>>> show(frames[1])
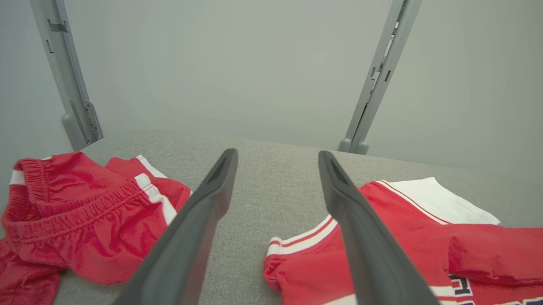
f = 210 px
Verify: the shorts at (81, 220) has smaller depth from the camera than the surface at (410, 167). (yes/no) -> yes
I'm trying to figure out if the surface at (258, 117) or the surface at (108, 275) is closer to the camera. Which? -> surface at (108, 275)
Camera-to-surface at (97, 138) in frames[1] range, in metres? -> 0.821
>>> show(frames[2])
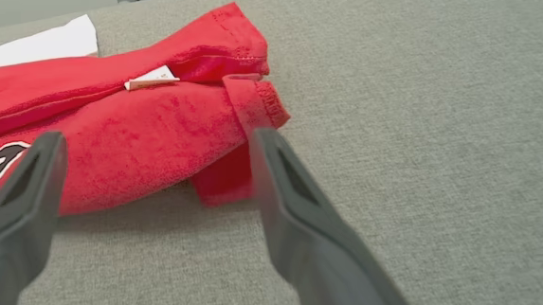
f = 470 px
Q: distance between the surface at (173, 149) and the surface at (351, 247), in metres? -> 0.133
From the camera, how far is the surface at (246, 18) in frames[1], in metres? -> 0.596
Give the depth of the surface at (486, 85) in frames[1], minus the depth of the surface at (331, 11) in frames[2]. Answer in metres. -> 0.240
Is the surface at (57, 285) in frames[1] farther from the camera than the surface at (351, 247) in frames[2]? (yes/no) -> yes
